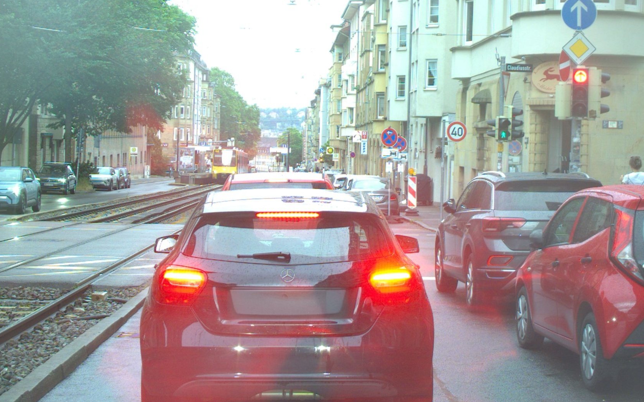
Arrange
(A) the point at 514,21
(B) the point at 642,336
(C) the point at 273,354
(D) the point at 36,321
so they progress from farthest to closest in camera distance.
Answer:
(A) the point at 514,21 → (D) the point at 36,321 → (B) the point at 642,336 → (C) the point at 273,354

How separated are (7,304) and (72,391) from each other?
23.0ft

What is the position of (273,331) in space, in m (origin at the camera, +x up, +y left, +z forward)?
(-0.74, 0.28, 7.55)

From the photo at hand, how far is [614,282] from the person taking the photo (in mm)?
9175

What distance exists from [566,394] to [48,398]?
354 centimetres

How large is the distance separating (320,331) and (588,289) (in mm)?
2824

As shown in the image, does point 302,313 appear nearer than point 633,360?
Yes

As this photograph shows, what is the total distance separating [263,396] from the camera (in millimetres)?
7587

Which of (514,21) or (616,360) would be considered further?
(514,21)

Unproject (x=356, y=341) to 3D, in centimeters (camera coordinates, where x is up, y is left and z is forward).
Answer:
(-80, -19, 755)

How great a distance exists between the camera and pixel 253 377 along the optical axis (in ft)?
24.8

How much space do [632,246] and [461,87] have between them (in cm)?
4788

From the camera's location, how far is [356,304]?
7570 mm

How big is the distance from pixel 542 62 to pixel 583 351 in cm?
2721

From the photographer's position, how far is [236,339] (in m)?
7.60

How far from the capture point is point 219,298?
7.60 meters

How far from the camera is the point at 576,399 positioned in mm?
9187

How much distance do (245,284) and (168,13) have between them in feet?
224

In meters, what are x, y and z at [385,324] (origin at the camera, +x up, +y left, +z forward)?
(-0.71, -0.36, 7.63)

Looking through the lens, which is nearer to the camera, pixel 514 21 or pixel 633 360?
pixel 633 360

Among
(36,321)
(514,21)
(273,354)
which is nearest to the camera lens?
(273,354)

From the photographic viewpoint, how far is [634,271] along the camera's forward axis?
9.07m

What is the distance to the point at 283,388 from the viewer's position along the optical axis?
7.53 meters
